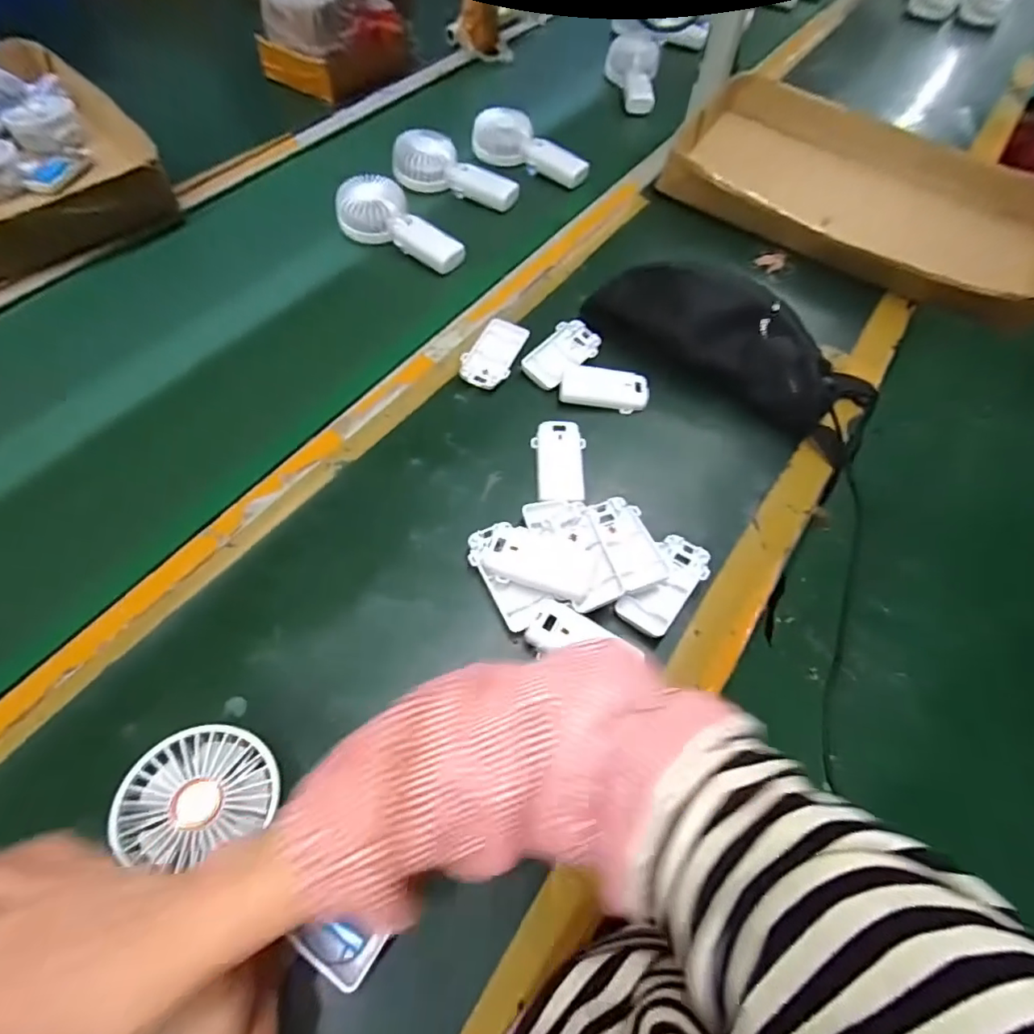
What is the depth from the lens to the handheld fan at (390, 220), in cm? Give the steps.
Opposite edges: (335, 198), (465, 249)
Physical size parallel to the image plane ~ 17.8 cm
Size in the image = sqrt((465 - 335)**2 + (249 - 198)**2) = 140 px
Focal length ~ 520 px
Depth = focal length * physical size / size in the image = 520 * 17.8 / 140 = 66.1 cm
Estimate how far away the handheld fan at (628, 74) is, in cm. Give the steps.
Opposite edges: (631, 33), (631, 116)
Physical size parallel to the image plane ~ 14.6 cm
Size in the image = 116 - 33 = 83 px
Depth = focal length * physical size / size in the image = 520 * 14.6 / 83 = 91.5 cm
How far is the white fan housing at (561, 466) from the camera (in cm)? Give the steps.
Opposite edges: (558, 420), (558, 502)
Physical size parallel to the image plane ~ 7.9 cm
Size in the image = 502 - 420 = 82 px
Depth = focal length * physical size / size in the image = 520 * 7.9 / 82 = 50.1 cm
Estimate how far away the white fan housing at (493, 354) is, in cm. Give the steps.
Opposite edges: (507, 320), (473, 386)
Physical size parallel to the image plane ~ 8.0 cm
Size in the image = sqrt((507 - 473)**2 + (386 - 320)**2) = 74 px
Depth = focal length * physical size / size in the image = 520 * 8.0 / 74 = 56.2 cm
